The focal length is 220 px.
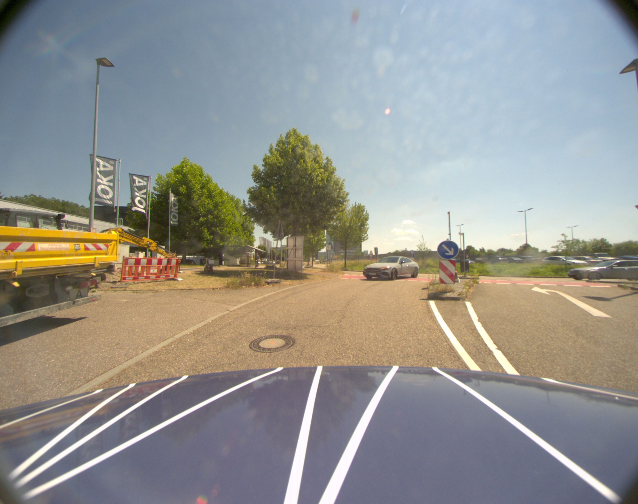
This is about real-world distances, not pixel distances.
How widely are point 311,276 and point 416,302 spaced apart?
865 centimetres

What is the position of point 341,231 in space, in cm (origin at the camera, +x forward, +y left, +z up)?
(3259, -309, 336)

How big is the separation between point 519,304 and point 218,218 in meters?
23.1

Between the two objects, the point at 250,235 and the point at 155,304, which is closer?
the point at 155,304

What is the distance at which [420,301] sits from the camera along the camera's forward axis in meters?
7.90

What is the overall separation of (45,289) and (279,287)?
7066 mm

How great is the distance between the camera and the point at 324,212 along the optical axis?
1411 cm

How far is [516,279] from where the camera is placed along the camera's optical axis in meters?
23.1

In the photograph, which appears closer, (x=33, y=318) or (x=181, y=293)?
(x=33, y=318)

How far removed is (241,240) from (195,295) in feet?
70.0

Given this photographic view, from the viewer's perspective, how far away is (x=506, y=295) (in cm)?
950

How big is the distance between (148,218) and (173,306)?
13934 mm

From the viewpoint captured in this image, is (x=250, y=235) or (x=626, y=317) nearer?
(x=626, y=317)

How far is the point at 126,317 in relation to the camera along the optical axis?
5.44 m

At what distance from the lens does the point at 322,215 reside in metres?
13.9

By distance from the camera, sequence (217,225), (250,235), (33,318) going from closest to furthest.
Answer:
(33,318) < (217,225) < (250,235)

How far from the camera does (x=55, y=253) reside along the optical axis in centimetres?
396

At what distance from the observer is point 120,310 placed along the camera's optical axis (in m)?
5.97

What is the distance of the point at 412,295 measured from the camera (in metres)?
9.35

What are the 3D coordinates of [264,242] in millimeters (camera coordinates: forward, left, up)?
(63218, 15798, 3473)

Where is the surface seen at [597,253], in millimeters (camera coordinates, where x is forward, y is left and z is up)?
(74471, -92006, 301)

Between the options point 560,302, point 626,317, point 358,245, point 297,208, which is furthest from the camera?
point 358,245

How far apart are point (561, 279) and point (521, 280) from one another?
129 inches
